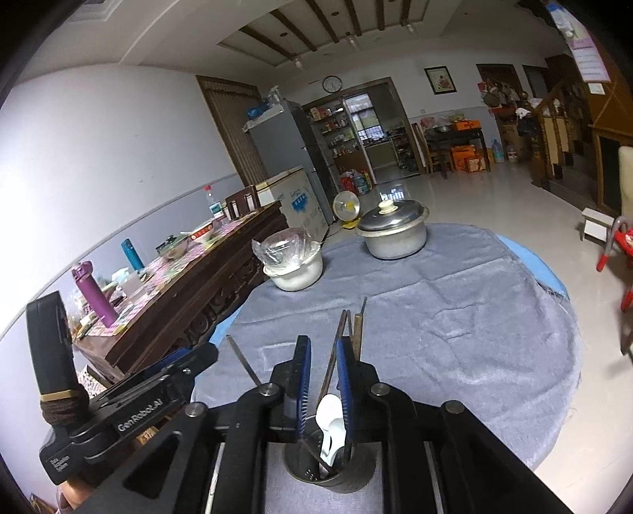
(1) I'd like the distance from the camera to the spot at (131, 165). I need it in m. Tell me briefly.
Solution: Approximately 1.244 metres.
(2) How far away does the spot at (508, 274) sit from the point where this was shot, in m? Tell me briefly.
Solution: 0.408 metres.
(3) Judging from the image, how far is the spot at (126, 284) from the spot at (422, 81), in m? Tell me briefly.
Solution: Roughly 5.078 metres in a straight line.
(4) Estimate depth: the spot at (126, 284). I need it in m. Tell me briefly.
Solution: Its depth is about 0.527 metres.
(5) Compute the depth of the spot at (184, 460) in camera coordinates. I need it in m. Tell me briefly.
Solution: Roughly 0.046 metres.
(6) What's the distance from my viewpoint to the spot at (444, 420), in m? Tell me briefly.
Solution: 0.062 metres from the camera.
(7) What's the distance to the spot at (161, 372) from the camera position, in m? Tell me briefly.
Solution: Estimated at 0.130 metres.
